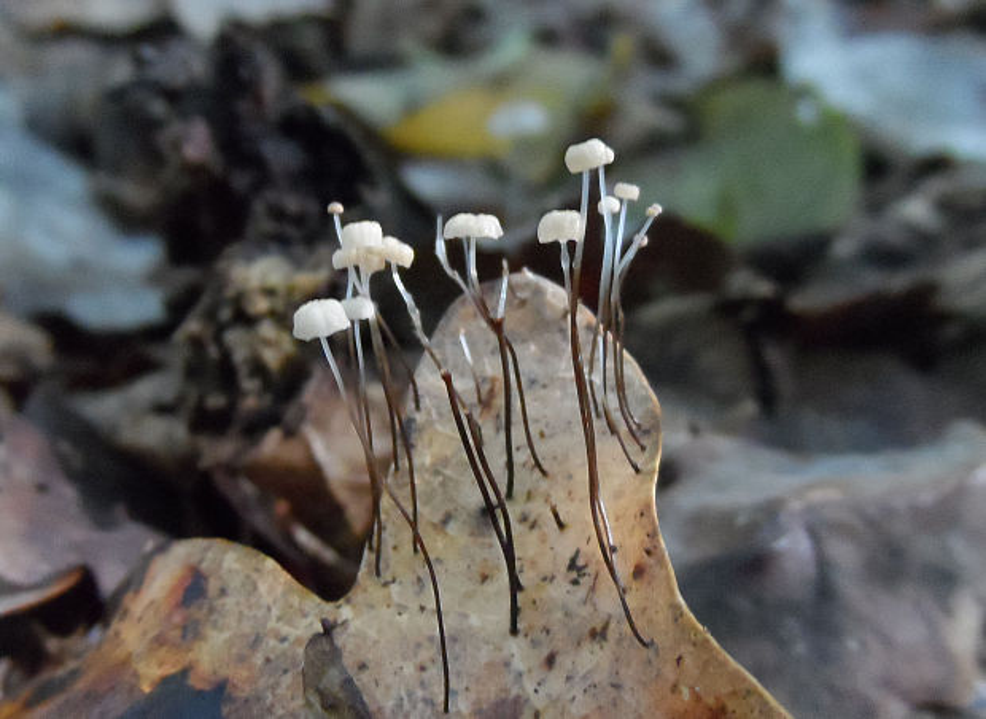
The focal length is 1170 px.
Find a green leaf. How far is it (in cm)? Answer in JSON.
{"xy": [760, 166], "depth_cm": 17.0}
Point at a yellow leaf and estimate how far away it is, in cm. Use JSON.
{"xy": [452, 126], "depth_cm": 18.3}
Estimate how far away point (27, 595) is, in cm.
10.5
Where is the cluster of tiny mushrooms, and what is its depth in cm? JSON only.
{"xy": [590, 401], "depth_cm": 10.1}
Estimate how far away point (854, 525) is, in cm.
10.3
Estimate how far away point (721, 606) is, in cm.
9.7
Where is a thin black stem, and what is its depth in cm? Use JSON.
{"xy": [592, 450], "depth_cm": 9.1}
